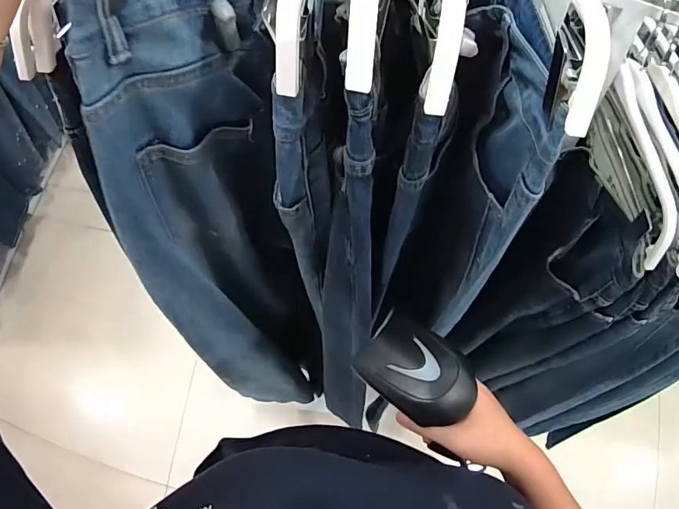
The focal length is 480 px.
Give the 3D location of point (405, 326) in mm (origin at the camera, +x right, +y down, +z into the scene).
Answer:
(55, 61, 394)

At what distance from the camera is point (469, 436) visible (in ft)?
1.201

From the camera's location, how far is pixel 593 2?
0.197 metres

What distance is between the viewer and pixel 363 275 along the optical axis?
397mm

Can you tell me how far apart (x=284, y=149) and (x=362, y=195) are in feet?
0.200

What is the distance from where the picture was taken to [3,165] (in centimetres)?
119.0

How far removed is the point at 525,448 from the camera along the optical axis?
362mm

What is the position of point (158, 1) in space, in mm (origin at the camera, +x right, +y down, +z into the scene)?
(-101, -139, 225)

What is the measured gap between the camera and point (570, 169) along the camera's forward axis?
53.1 centimetres

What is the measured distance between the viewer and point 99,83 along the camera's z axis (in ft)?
0.725

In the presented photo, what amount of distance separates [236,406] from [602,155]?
1181 millimetres

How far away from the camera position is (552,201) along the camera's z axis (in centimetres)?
54.9

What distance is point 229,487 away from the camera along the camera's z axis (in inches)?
11.10

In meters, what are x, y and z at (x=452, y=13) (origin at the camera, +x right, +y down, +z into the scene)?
(0.058, -0.120, 0.213)
